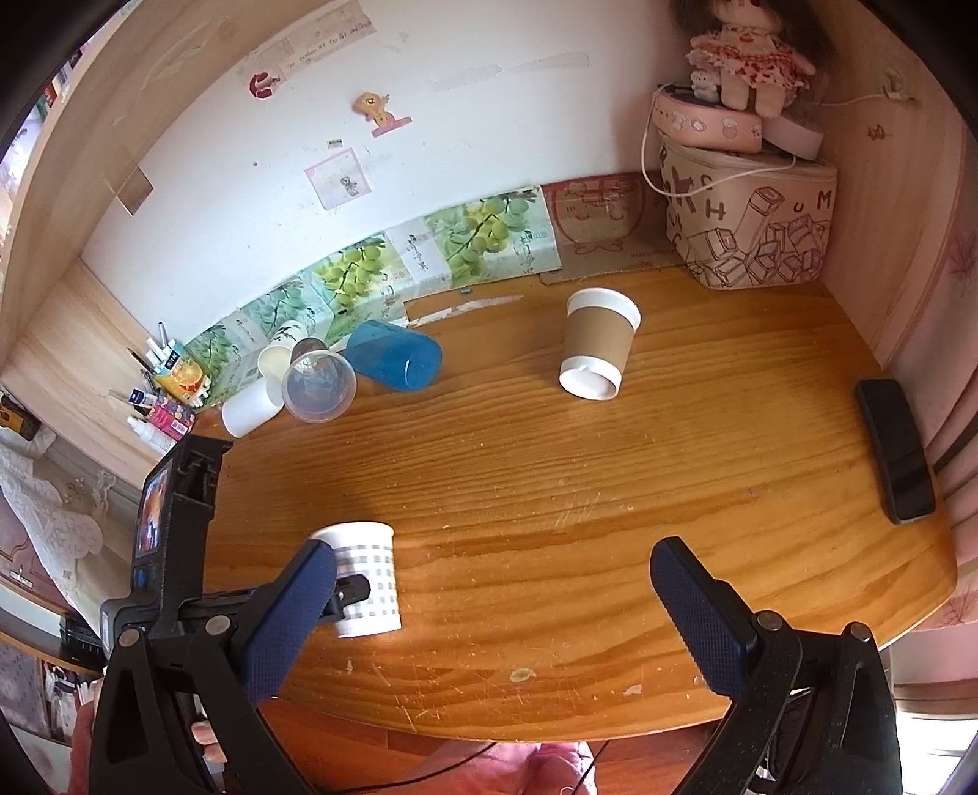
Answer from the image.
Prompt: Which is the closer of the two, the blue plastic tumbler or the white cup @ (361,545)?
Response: The white cup.

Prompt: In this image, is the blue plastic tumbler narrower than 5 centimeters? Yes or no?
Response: No.

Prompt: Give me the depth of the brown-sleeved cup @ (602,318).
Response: About 30.8 centimeters.

